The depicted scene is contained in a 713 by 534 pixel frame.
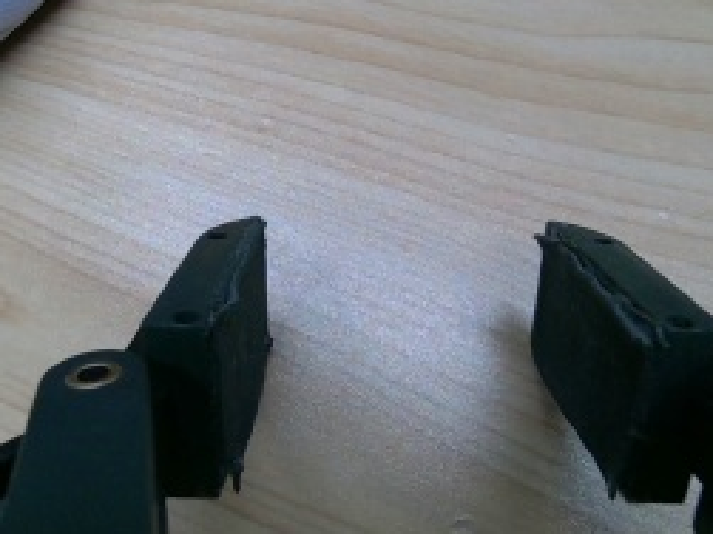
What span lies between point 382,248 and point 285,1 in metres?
0.07

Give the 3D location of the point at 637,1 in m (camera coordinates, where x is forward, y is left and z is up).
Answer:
(0.153, -0.071, 0.067)

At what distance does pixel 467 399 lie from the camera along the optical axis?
106 mm

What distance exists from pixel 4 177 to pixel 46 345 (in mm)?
40

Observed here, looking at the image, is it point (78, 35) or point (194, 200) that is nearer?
point (194, 200)

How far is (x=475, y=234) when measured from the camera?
121 millimetres

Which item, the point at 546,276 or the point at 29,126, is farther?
the point at 29,126

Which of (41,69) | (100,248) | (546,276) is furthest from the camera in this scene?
(41,69)

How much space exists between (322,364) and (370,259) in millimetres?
23

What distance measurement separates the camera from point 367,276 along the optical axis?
11.6 cm

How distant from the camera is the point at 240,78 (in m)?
0.14

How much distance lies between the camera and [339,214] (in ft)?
0.40

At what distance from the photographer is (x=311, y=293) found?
0.12m

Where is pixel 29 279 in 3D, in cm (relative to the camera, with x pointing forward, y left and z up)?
(11.5, 6.1, -0.2)

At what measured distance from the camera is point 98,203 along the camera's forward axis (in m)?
0.12

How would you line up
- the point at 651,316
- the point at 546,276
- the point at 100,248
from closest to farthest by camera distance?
the point at 651,316
the point at 546,276
the point at 100,248

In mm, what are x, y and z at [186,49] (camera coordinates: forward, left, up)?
(143, 40, 51)

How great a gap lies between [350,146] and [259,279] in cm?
5.1

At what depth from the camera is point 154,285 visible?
0.377ft

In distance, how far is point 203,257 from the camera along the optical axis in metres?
0.08

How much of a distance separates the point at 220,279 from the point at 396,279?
0.153 ft

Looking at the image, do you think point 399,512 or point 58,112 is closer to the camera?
point 399,512

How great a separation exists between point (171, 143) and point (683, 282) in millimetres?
106
